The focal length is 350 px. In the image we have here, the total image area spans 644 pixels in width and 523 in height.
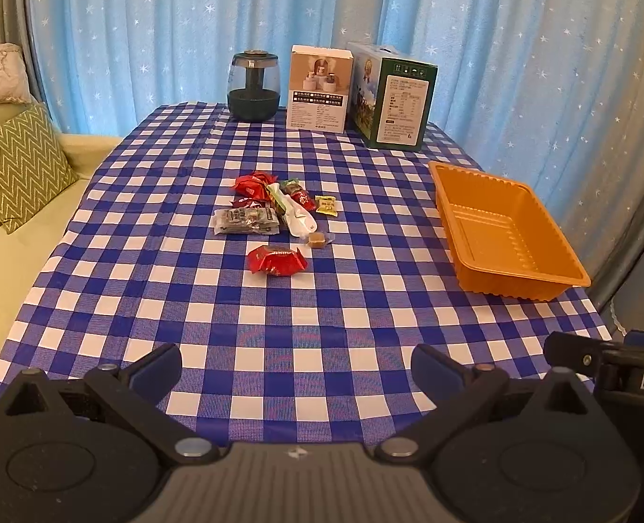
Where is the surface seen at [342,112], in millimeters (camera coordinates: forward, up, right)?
(745, 335, 50)

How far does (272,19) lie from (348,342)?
940 mm

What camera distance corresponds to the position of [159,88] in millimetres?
1029

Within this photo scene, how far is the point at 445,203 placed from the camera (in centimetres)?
47.1

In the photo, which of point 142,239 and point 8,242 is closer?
point 142,239

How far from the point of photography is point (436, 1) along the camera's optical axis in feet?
2.377

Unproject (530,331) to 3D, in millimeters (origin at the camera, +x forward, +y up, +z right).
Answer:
(391, -90, 270)

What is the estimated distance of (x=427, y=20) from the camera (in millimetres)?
768

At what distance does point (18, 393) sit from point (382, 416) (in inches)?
11.17

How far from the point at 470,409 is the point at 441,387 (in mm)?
35

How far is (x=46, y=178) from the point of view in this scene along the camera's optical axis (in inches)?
37.60

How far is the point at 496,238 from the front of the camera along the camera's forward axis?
53.7 centimetres

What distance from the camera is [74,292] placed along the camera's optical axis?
0.342 m

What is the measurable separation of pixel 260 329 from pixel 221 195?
26.1 cm

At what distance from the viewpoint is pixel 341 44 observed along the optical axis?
0.812 metres

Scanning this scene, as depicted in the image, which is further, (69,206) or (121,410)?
(69,206)

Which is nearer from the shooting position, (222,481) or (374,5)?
(222,481)

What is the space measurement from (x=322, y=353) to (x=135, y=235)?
11.71 inches

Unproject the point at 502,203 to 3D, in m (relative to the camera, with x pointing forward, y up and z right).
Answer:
(0.581, 0.106, 0.333)

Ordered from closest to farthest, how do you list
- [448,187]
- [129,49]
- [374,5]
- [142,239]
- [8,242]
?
[142,239] < [448,187] < [374,5] < [8,242] < [129,49]

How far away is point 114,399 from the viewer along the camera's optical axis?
0.229ft

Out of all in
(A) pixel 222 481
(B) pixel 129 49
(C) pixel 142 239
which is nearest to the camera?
(A) pixel 222 481

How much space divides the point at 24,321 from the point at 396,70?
2.425 feet
